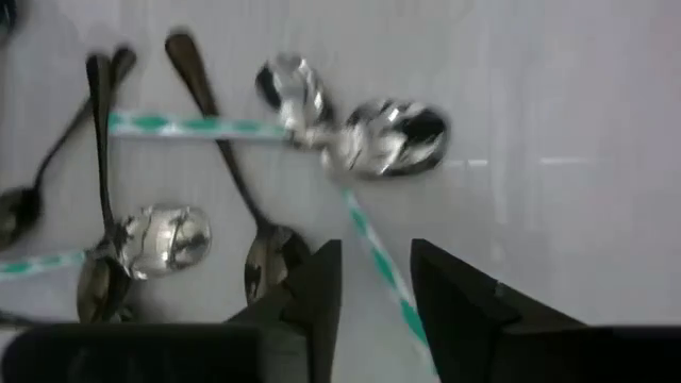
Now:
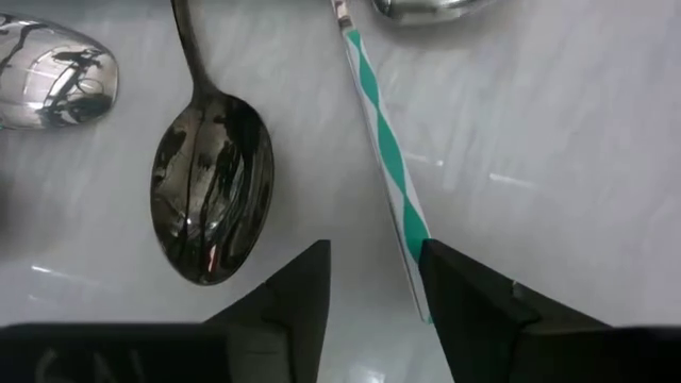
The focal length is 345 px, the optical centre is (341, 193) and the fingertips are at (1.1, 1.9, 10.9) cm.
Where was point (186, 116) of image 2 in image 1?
[258, 251]
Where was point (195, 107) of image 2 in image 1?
[261, 243]
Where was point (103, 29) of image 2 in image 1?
[191, 196]
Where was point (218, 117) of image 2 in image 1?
[277, 249]
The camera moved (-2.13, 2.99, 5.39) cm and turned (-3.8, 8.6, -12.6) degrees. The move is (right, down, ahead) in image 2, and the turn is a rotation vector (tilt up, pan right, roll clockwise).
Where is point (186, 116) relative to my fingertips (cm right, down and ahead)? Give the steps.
In image 1: (258, 251)
Lens distortion: small
Corrected for the turn = (258, 251) rotated by (3.8, -8.6, 12.6) degrees = (193, 204)
Parallax in y = 204 - 116 = 88 px
Pixels from centre = 204 - 193 = 11 px
Depth = (focal length * move down - pixels from centre * move ahead) / parallax = (345 * 2.99 - 11 * 5.39) / 88 = (1031.55 - 59.29) / 88 = 972.26 / 88 = 11.0 cm
Right of the camera = (x - centre x) * depth / focal length = (186 - 341) * 11.0 / 345 = -4.9 cm
Down from the camera = (y - centre y) * depth / focal length = (116 - 193) * 11.0 / 345 = -2.5 cm
From the fingertips = (right, down, depth) - fingertips = (-4.9, -2.5, 11.0) - (1.1, 1.9, 10.9) = (-6.0, -4.4, 0.1) cm
Is that point where the fingertips would close? no
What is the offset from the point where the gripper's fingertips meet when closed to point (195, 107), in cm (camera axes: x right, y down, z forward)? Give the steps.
In image 1: (261, 243)
Lens distortion: small
Corrected for the turn = (261, 243) rotated by (3.8, -8.6, 12.6) degrees = (198, 197)
Parallax in y = 197 - 107 = 90 px
Pixels from centre = 197 - 193 = 4 px
Depth = (focal length * move down - pixels from centre * move ahead) / parallax = (345 * 2.99 - 4 * 5.39) / 90 = (1031.55 - 21.56) / 90 = 1009.99 / 90 = 11.2 cm
Right of the camera = (x - centre x) * depth / focal length = (195 - 341) * 11.2 / 345 = -4.7 cm
Down from the camera = (y - centre y) * depth / focal length = (107 - 193) * 11.2 / 345 = -2.8 cm
From the fingertips = (right, down, depth) - fingertips = (-4.7, -2.8, 11.2) - (1.1, 1.9, 10.9) = (-5.8, -4.7, 0.3) cm
Is that point where the fingertips would close? no
